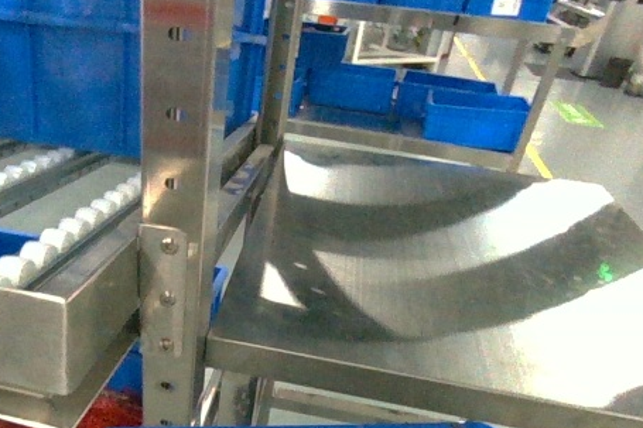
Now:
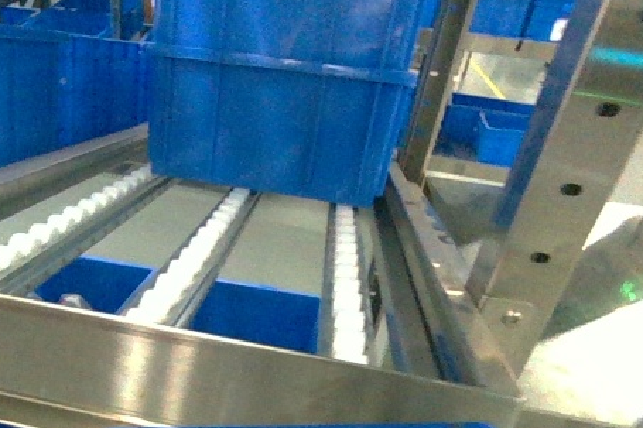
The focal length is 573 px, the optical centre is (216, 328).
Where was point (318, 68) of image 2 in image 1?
[116, 26]
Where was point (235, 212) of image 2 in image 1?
[37, 167]
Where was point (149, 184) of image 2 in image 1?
out of view
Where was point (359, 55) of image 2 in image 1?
hidden
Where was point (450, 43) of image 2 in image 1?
[288, 4]
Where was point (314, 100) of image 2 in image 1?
[117, 58]
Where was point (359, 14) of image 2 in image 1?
out of view
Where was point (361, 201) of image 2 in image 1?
hidden
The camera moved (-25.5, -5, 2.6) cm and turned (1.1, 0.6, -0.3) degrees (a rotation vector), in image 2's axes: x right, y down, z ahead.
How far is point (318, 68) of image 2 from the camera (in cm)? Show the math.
Same point in image 1: (116, 26)
Lens distortion: small
Corrected for the turn = (116, 26) rotated by (-1.1, -0.6, 0.3) degrees = (112, 39)
Parallax in x = 112 - 318 = -206 px
Pixels from centre = 112 - 216 = -104 px
Depth = (focal length * move right - pixels from centre * move ahead) / parallax = (573 * (-25.5) - (-104) * 2.6) / (-206) = (-14611.5 - (-270.4)) / (-206) = -14341.1 / (-206) = 69.6 cm
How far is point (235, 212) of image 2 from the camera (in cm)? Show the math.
Same point in image 1: (37, 167)
Lens distortion: small
Corrected for the turn = (37, 167) rotated by (-1.1, -0.6, 0.3) degrees = (32, 177)
Parallax in x = 32 - 235 = -203 px
Pixels from centre = 32 - 216 = -184 px
Depth = (focal length * move right - pixels from centre * move ahead) / parallax = (573 * (-25.5) - (-184) * 2.6) / (-203) = (-14611.5 - (-478.4)) / (-203) = -14133.1 / (-203) = 69.6 cm
